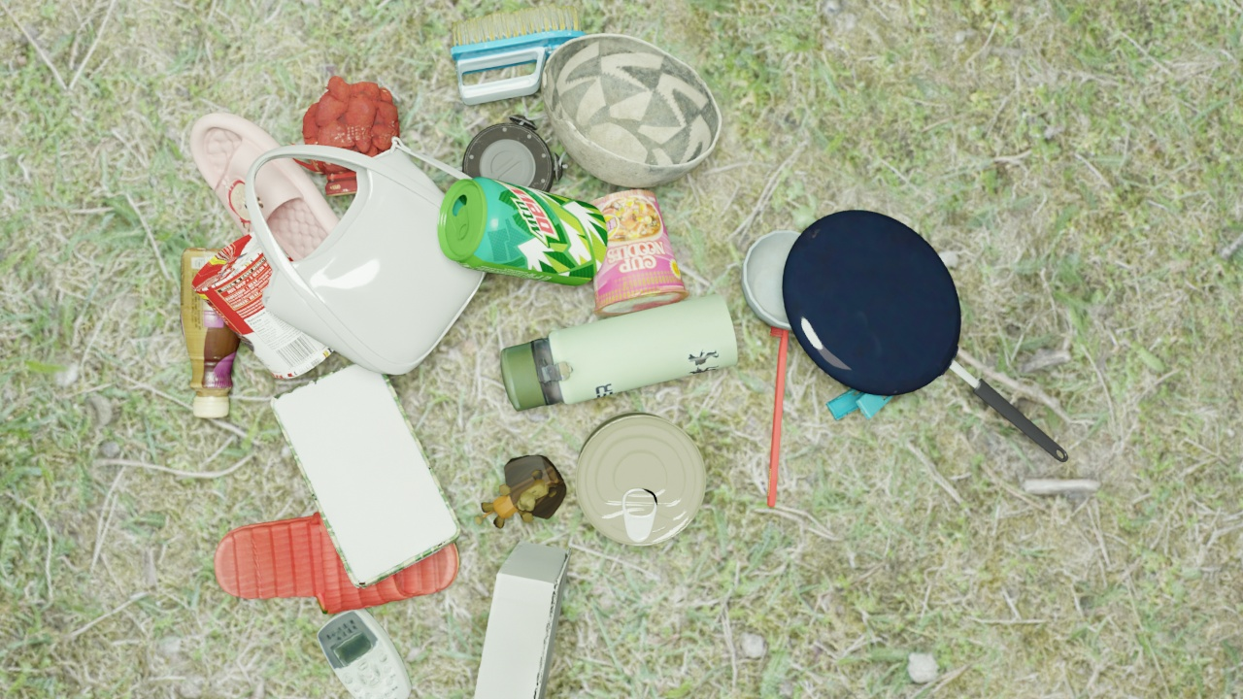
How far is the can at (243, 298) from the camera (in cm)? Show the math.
Edge pixels: (218, 251), (301, 374)
True span: about 14.1 cm
Span in pixels = sqrt((301 - 218)^2 + (374 - 251)^2) = 148 px
Focal length: about 890 px
Distance = focal length * true span / span in pixels = 890 * 14.1 / 148 = 84.8 cm
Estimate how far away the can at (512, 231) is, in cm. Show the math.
Edge pixels: (438, 215), (606, 252)
True span: about 16.0 cm
Span in pixels = sqrt((606 - 438)^2 + (252 - 215)^2) = 172 px
Distance = focal length * true span / span in pixels = 890 * 16.0 / 172 = 82.8 cm
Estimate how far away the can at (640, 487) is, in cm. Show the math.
Edge pixels: (640, 412), (640, 546)
True span: about 13.4 cm
Span in pixels = 546 - 412 = 134 px
Distance = focal length * true span / span in pixels = 890 * 13.4 / 134 = 89.0 cm
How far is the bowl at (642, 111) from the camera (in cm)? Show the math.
Edge pixels: (546, 111), (720, 111)
True span: about 17.1 cm
Span in pixels = 720 - 546 = 174 px
Distance = focal length * true span / span in pixels = 890 * 17.1 / 174 = 87.5 cm
